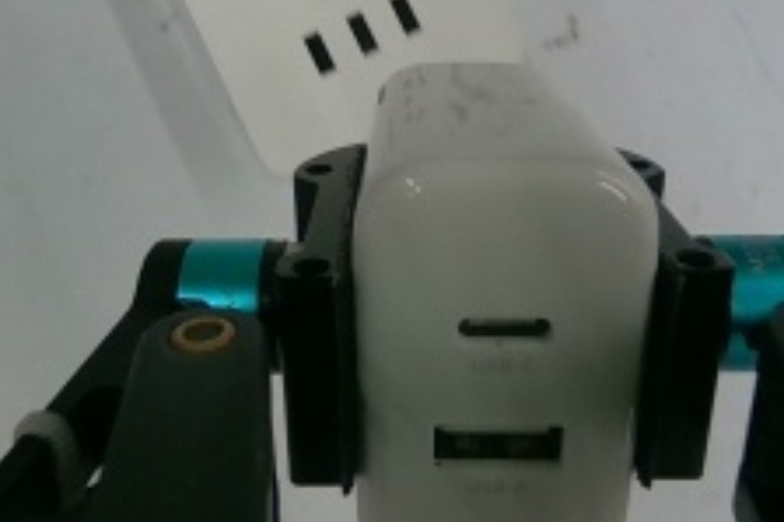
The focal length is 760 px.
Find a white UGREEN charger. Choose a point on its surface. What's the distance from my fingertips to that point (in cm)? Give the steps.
Where the fingertips would meet: pixel (450, 208), depth ≈ 11.2 cm
White UGREEN charger: pixel (509, 225), depth ≈ 7.3 cm
Ahead = object depth - fingertip depth = 7.3 - 11.2 = -3.9 cm
Right of the fingertips ≈ 0.3 cm
Down from the fingertips ≈ -0.1 cm
Distance = √(ahead² + right² + down²) = √((-3.9)² + 0.3² + (-0.1)²) = 3.9 cm
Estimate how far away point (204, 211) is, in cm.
24.7
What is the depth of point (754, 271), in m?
0.085
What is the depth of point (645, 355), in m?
0.080
